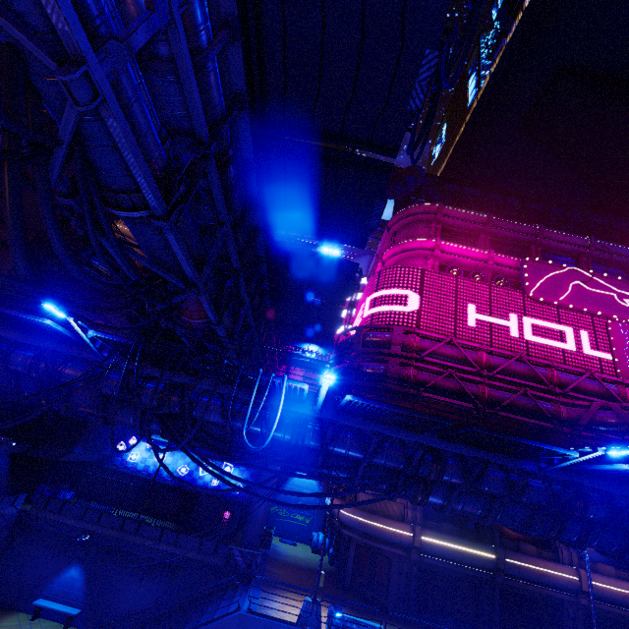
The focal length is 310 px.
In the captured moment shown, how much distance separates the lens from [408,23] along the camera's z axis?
6586 millimetres

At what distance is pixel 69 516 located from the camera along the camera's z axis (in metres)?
19.4

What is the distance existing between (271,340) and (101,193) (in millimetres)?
17804

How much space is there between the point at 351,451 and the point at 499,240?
2962cm

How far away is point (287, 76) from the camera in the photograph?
797 cm

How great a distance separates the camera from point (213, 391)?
8.06 m

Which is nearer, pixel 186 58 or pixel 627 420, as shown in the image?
pixel 186 58

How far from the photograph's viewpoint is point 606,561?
20422 mm

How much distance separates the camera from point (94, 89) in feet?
12.9

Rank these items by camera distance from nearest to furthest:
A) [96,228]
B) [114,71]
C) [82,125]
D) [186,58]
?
[114,71] → [82,125] → [186,58] → [96,228]

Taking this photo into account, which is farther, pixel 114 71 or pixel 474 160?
pixel 474 160

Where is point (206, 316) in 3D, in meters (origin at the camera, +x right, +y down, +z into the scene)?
(-3.64, 0.08, 10.63)

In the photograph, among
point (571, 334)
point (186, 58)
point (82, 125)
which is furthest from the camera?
point (571, 334)

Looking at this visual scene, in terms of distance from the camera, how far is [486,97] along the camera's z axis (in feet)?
184

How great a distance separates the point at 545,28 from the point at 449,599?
64520 millimetres

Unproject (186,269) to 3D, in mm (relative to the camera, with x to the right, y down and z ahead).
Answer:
(-3119, -1088, 7648)

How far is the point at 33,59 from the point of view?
396cm

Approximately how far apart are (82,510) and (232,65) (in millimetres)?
25153

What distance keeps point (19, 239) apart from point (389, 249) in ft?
99.3

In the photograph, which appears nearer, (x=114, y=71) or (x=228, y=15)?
(x=114, y=71)

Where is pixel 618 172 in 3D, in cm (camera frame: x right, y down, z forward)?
(4068, -1899, 4206)

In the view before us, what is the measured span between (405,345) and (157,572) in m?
20.8

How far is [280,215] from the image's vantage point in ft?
40.8
